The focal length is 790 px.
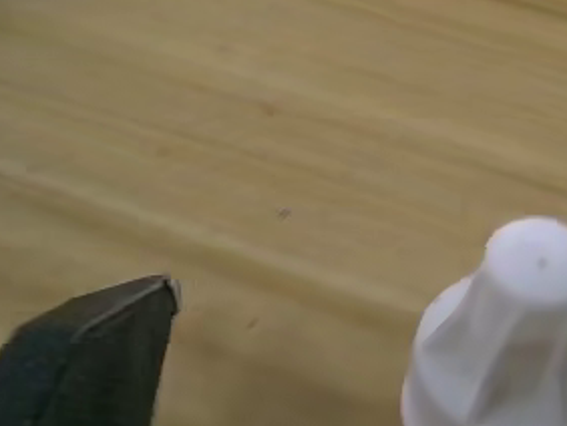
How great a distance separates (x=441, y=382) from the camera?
0.09m

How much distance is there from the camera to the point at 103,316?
83 mm

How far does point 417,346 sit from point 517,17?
0.11 m

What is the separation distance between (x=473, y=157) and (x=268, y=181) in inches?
1.55

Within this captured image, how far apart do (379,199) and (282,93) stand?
0.04 m

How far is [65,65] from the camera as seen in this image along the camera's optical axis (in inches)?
6.44

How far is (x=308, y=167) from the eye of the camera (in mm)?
144

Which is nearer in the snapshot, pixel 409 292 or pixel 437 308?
pixel 437 308

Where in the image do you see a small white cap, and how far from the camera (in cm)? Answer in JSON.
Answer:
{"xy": [511, 358], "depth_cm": 8.6}

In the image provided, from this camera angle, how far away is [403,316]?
120 millimetres

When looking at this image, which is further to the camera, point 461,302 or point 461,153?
point 461,153

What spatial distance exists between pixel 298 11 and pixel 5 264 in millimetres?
88

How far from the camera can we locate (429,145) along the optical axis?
148 mm

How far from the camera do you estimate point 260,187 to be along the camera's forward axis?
5.54 inches

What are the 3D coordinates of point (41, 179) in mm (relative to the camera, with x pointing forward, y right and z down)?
(142, -42, -6)

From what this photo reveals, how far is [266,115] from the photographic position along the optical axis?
15.4 centimetres

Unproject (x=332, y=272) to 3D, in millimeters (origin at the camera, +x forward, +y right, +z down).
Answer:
(127, 8, 10)
